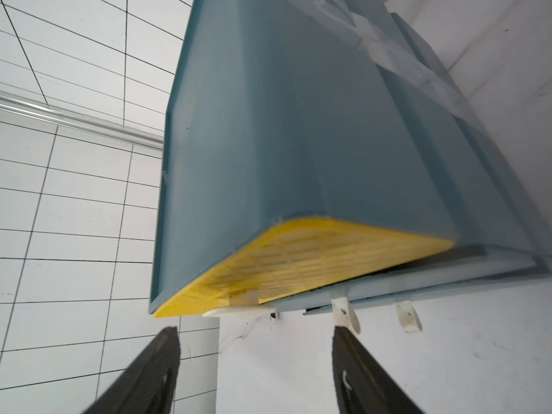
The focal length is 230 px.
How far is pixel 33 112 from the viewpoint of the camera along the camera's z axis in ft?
1.588

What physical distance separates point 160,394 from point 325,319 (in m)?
0.275

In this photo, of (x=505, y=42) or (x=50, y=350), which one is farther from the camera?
(x=50, y=350)

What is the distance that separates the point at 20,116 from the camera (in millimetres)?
479

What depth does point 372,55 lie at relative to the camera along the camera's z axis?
0.384 feet

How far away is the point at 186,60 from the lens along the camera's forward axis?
0.196 m

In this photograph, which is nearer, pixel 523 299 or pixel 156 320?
pixel 523 299

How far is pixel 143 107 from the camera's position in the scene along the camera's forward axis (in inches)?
20.82

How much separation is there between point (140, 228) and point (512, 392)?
26.01 inches

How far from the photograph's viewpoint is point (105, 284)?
50.5 centimetres

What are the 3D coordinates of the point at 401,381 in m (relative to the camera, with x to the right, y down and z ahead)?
(0.118, 0.155, 0.232)

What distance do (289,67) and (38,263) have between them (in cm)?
64.9

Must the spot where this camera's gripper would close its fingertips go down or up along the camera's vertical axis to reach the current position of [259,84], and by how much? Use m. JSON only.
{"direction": "up", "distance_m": 0.082}

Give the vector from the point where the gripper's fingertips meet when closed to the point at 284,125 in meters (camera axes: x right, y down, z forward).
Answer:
(0.010, -0.069, -0.038)

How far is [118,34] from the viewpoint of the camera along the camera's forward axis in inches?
14.89

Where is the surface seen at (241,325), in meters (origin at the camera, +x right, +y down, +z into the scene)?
(-0.078, 0.243, 0.505)

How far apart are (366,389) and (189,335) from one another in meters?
0.638

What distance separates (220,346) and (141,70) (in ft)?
2.017

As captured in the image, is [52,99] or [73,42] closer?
[73,42]

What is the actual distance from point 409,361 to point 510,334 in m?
0.082

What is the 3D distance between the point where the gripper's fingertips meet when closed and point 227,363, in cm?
54.3

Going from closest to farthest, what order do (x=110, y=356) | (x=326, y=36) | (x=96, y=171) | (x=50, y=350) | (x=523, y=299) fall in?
(x=326, y=36) → (x=523, y=299) → (x=50, y=350) → (x=110, y=356) → (x=96, y=171)

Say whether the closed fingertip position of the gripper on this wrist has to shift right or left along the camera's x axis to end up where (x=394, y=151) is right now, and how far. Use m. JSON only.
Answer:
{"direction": "right", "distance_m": 0.048}

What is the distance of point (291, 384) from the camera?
0.353 m

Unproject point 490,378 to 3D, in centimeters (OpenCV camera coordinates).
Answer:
(15.6, 11.7, 18.5)

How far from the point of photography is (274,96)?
0.201 ft

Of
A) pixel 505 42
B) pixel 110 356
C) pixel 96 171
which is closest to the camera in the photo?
pixel 505 42
